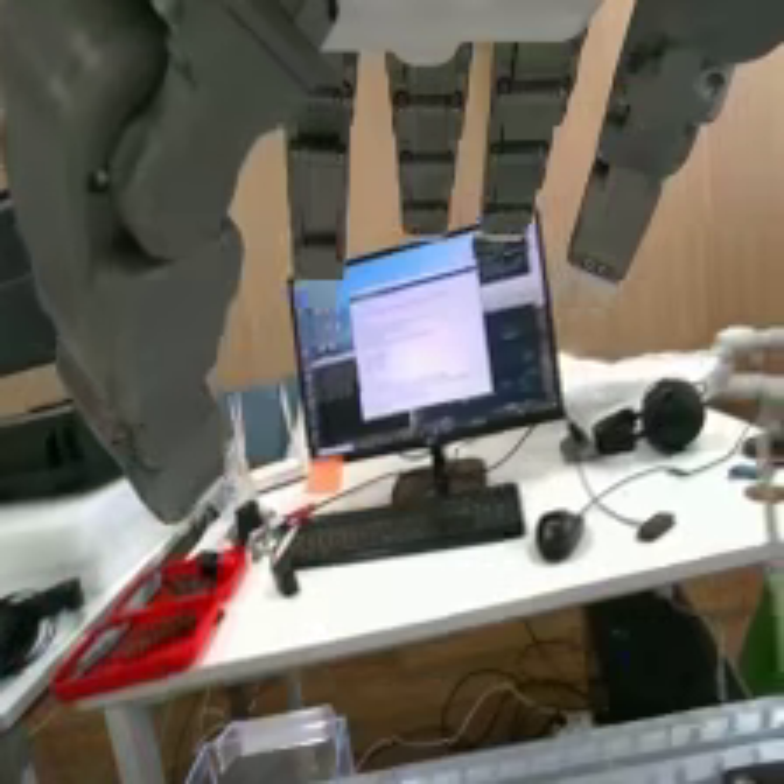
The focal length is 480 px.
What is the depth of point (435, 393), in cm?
99.6
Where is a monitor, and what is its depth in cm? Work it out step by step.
Position in the image: (425, 344)
Edges: (299, 361), (552, 322)
Span in pixels = sqrt((552 - 299)**2 + (361 - 322)**2) = 256 px
Actual span ~ 53.2 cm
Depth = focal length * actual span / span in pixels = 480 * 53.2 / 256 = 99.8 cm
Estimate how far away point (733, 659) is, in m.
1.52
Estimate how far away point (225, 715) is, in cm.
173.4
